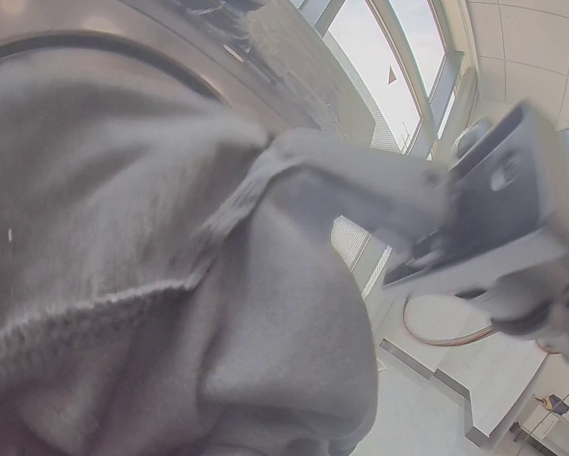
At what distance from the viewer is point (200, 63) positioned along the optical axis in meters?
0.189

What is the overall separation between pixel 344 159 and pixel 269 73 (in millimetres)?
194

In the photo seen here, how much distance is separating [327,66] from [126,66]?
0.226 meters

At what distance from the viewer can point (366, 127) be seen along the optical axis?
1.246 feet

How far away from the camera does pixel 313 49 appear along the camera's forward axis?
262 millimetres

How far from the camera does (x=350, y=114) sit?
33.6cm

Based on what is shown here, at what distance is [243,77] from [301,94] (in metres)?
0.072

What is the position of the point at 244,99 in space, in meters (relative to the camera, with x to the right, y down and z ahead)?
(-0.036, -0.124, 0.229)

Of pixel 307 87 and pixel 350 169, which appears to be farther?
pixel 307 87

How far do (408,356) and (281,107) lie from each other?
2491 millimetres

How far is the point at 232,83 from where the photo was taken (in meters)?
0.215

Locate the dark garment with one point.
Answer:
[121, 288]

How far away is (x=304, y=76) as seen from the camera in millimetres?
259

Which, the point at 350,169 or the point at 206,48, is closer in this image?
the point at 350,169

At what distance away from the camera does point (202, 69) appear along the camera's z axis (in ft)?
0.632

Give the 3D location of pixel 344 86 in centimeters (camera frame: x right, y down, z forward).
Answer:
(8.1, -19.0, 31.6)

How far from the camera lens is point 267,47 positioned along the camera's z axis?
215 millimetres

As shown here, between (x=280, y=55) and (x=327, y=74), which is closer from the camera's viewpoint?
(x=280, y=55)
